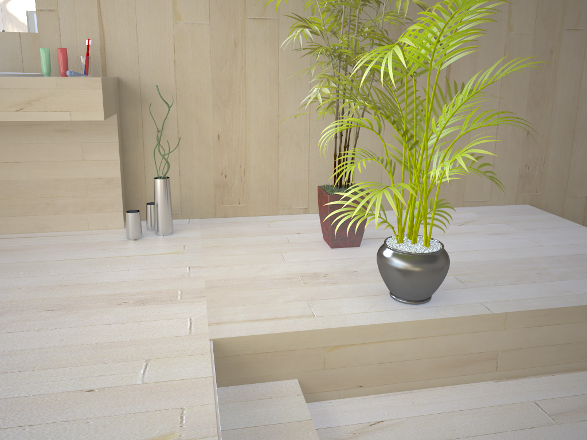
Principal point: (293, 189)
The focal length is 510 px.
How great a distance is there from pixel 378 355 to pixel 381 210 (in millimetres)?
1458

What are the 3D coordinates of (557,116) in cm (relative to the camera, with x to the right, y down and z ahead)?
(165, -46, 317)

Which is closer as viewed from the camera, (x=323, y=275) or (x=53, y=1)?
(x=323, y=275)

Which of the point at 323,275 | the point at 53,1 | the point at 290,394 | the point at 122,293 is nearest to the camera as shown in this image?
the point at 290,394

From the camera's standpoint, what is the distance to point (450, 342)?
5.71 ft

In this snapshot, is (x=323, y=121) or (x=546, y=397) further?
(x=323, y=121)

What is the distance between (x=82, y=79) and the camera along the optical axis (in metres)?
2.08

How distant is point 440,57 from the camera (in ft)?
9.61

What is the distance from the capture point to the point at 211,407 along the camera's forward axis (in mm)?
1239

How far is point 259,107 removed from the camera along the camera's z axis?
9.14ft

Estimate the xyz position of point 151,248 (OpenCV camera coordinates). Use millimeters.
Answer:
(-657, 275, 2351)

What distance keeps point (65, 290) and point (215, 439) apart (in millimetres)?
1032

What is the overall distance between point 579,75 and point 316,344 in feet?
8.42

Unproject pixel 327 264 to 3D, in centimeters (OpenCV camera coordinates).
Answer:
(15, 32, 219)

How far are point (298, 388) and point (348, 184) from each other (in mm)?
1018

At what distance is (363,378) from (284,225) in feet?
3.82

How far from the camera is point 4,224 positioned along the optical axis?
8.28 feet

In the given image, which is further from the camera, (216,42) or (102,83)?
(216,42)

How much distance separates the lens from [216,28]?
8.69 feet

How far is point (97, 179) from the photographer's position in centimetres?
257

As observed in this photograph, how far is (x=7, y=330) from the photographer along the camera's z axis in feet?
5.23

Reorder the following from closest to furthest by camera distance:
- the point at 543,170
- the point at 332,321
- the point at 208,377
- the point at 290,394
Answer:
1. the point at 208,377
2. the point at 290,394
3. the point at 332,321
4. the point at 543,170

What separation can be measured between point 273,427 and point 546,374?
1072 millimetres
